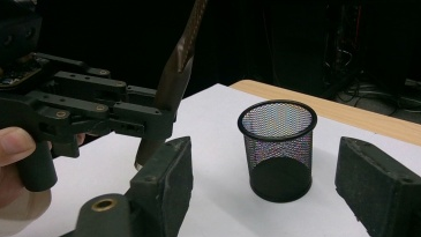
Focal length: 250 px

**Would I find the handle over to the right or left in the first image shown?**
left

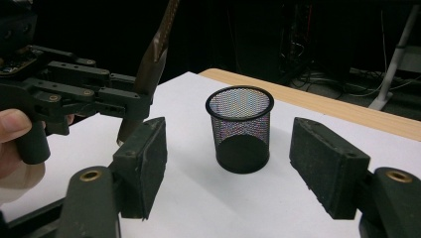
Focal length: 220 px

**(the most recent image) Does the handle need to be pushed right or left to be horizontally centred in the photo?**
right

